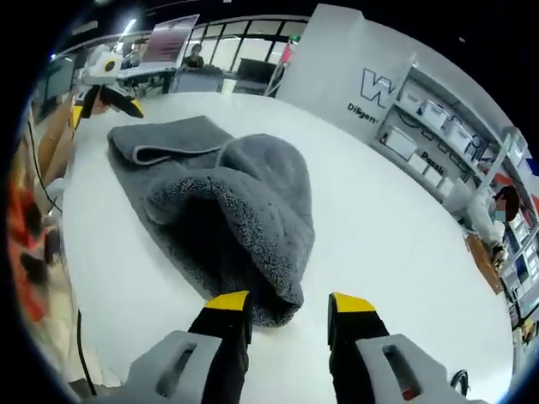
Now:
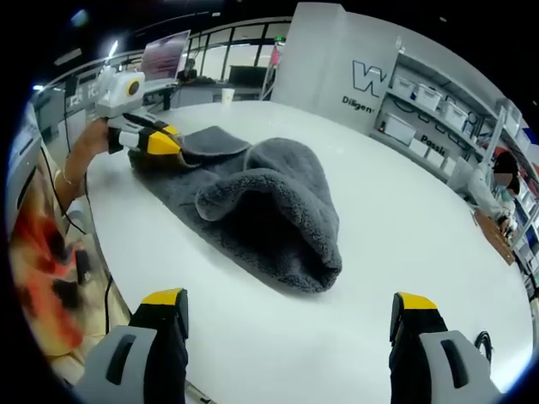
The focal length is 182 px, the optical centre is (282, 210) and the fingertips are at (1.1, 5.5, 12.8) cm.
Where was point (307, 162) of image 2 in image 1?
[291, 164]
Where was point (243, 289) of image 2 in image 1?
[187, 309]
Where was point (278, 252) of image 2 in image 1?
[227, 275]
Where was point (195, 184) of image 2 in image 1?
[159, 178]
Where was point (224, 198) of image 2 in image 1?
[166, 201]
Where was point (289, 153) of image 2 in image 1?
[272, 153]
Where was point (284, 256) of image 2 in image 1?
[232, 281]
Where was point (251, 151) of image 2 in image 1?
[227, 146]
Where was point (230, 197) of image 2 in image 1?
[173, 201]
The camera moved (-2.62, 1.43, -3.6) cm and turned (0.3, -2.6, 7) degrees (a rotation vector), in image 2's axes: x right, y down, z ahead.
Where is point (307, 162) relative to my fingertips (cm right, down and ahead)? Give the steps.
In image 1: (291, 164)
Lens distortion: too large to triangulate
Estimated depth ≈ 31.7 cm
Right of the camera ≈ 4.4 cm
Down from the camera ≈ -8.6 cm
Offset = (right, down, depth) - fingertips = (4.4, -8.6, 31.7) - (1.1, 5.5, 12.8) = (3.3, -14.1, 18.9) cm
Between the fingers? no
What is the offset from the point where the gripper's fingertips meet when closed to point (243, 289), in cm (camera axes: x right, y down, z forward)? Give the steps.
In image 1: (187, 309)
Lens distortion: too large to triangulate
Estimated depth ≈ 15.0 cm
Right of the camera ≈ -3.6 cm
Down from the camera ≈ 7.2 cm
Offset = (right, down, depth) - fingertips = (-3.6, 7.2, 15.0) - (1.1, 5.5, 12.8) = (-4.7, 1.7, 2.2) cm
Between the fingers? no
